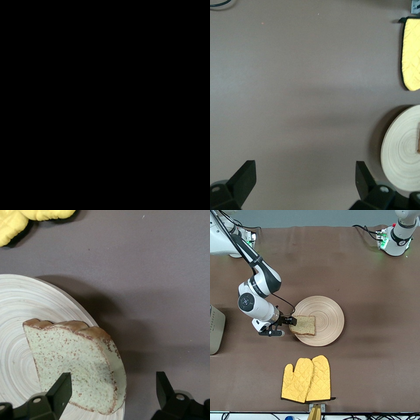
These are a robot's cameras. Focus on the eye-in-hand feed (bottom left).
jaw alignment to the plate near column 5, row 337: 168 millimeters left; 17 millimeters up.
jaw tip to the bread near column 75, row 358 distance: 42 millimeters.
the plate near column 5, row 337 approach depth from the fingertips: 93 millimeters.
